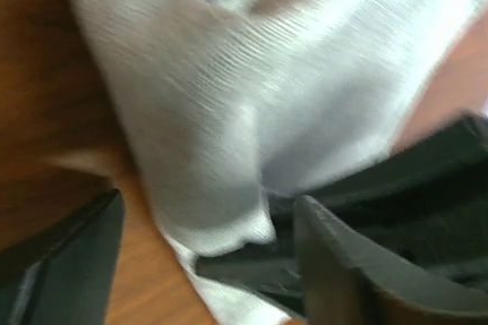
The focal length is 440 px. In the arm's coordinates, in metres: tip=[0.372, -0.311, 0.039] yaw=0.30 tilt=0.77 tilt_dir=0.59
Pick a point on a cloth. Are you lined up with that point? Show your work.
Cloth: pixel (271, 13)
Going straight down, the gripper lands at: (207, 203)
Offset right in the picture: about 0.037 m
Offset up in the picture: about 0.053 m
Picture right, in the arm's axes = (cos(yaw), sin(yaw)) = (cos(0.30), sin(0.30)) = (0.955, 0.296)
Picture up, in the arm's axes = (-sin(yaw), cos(yaw)) = (-0.296, 0.955)
Move = offset right * picture right + offset up * picture up = 0.037 * (0.955, 0.296) + 0.053 * (-0.296, 0.955) = (0.020, 0.062) m
Goal = tip + move = (0.372, -0.311) + (0.020, 0.062) = (0.392, -0.249) m
Distance to move = sqrt(0.020^2 + 0.062^2) = 0.065 m
Lined up (within 0.02 m)? 0.065 >= 0.02, so no
